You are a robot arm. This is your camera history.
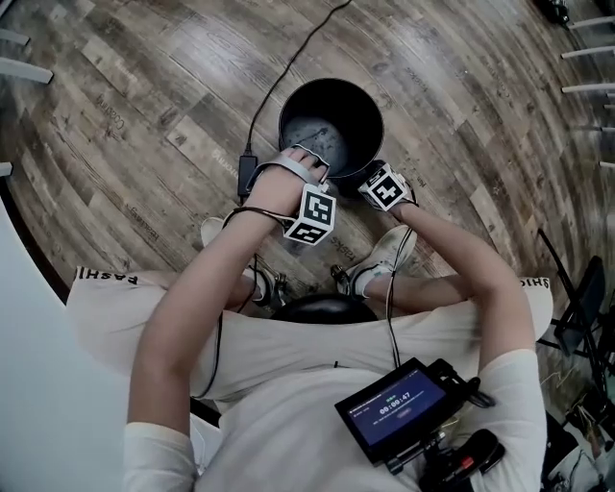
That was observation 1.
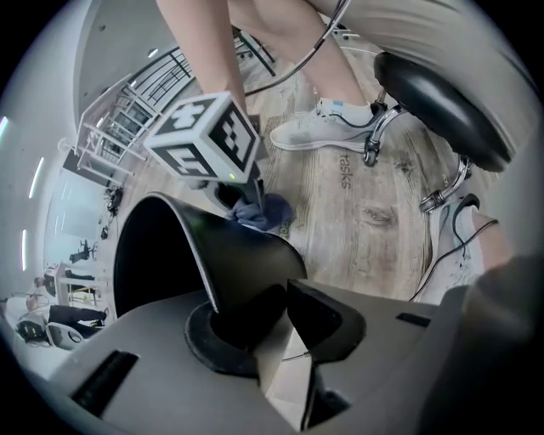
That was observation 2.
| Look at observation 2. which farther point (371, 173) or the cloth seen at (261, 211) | point (371, 173) |
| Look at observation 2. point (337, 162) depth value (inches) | 12 |
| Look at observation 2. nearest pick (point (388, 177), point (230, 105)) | point (230, 105) |
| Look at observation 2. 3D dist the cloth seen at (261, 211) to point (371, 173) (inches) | 11 |
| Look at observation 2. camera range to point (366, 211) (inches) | 10 |
